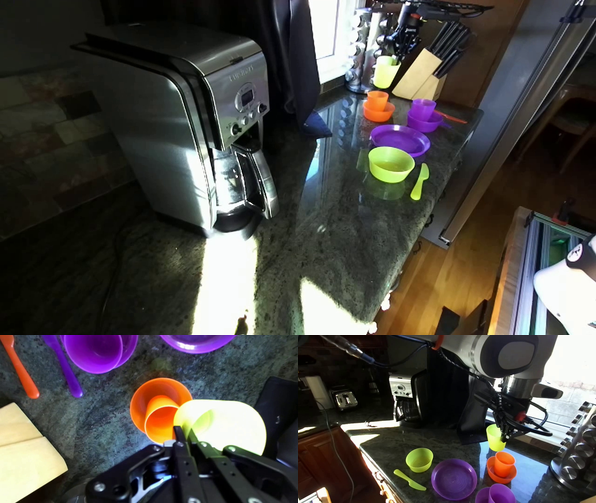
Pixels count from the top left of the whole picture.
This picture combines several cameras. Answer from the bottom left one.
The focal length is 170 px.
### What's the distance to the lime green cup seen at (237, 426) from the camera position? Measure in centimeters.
Roughly 18.5 cm.

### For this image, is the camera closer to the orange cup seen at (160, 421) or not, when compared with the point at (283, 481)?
No.

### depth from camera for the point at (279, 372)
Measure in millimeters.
Roughly 358 mm.

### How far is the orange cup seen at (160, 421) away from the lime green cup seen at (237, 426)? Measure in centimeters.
Roughly 19.5 cm.

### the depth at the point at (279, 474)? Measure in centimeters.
Roughly 9.5 cm.

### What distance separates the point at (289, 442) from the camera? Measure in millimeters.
Roughly 380 mm.

